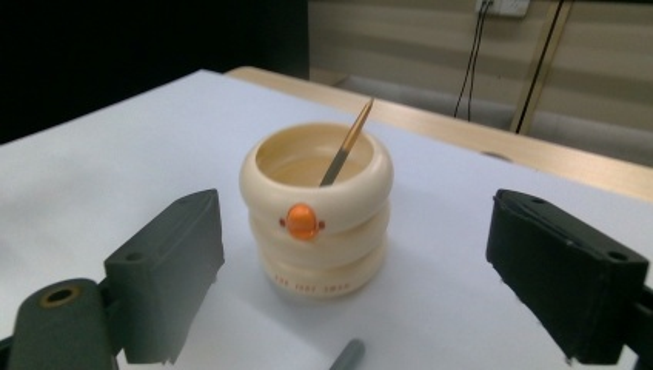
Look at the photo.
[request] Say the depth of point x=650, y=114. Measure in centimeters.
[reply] 113.3 centimeters.
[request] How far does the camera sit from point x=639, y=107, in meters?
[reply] I'd estimate 1.139 meters.
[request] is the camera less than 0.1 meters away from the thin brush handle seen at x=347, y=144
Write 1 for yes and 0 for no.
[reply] 0
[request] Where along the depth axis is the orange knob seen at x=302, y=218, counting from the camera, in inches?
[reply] It's about 7.3 inches away.
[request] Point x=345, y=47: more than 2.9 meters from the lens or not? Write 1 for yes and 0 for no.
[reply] 0
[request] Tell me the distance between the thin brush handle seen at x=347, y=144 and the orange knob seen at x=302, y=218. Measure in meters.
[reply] Somewhere around 0.074 meters.
